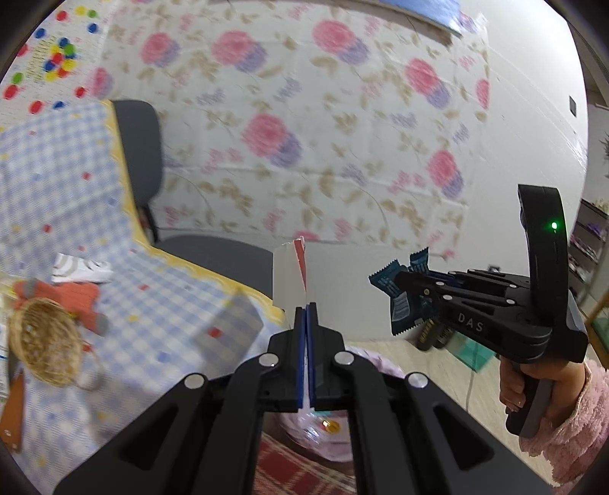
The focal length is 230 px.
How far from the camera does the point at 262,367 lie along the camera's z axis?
71 mm

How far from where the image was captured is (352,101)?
1.576ft

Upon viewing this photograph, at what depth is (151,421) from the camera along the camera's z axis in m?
0.042

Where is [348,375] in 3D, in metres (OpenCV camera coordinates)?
(0.015, 0.039, 0.069)

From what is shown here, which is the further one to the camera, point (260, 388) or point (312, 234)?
point (312, 234)

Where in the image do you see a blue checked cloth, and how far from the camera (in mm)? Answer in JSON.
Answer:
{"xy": [160, 312], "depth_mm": 271}

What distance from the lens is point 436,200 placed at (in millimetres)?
606

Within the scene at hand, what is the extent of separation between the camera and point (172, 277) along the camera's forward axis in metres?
0.344

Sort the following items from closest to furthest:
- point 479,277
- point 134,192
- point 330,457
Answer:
1. point 479,277
2. point 330,457
3. point 134,192

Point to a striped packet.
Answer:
[80, 267]

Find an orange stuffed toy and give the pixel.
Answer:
(80, 297)

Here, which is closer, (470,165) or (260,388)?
(260,388)

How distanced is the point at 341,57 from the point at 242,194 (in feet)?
1.487

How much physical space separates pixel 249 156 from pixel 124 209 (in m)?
0.329

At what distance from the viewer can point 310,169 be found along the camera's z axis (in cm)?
56.9

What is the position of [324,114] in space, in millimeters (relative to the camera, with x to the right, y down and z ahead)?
(52, -351, 500)

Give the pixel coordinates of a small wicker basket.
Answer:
(46,350)

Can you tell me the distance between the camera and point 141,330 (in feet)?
0.772

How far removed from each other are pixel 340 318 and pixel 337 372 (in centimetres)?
76.8

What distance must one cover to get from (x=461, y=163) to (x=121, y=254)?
0.913 metres

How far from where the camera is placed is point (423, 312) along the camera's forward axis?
20.1 centimetres
